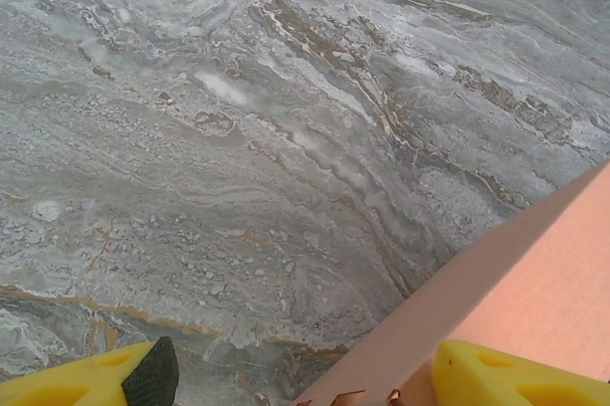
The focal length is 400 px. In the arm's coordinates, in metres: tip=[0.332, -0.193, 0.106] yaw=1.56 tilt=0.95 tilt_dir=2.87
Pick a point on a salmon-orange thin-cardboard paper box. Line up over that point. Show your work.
Salmon-orange thin-cardboard paper box: at (526, 292)
Where the gripper would land: (227, 383)
Error right in the image ≈ 0.061 m
Error up in the image ≈ 0.020 m
Image right, in the arm's axes = (cos(yaw), sin(yaw)) = (cos(1.56), sin(1.56)) = (0.011, 1.000)
Image up, in the arm's axes = (-sin(yaw), cos(yaw)) = (-1.000, 0.011)
Move = error right × image right + error up × image up = 0.061 × (0.011, 1.000) + 0.020 × (-1.000, 0.011) = (-0.019, 0.061) m
New position = tip + move = (0.332, -0.193) + (-0.019, 0.061) = (0.313, -0.132) m
Distance to move = √((-0.019)² + 0.061²) = 0.064 m
Lined up already (within 0.02 m)? 0.064 ≥ 0.02, so no
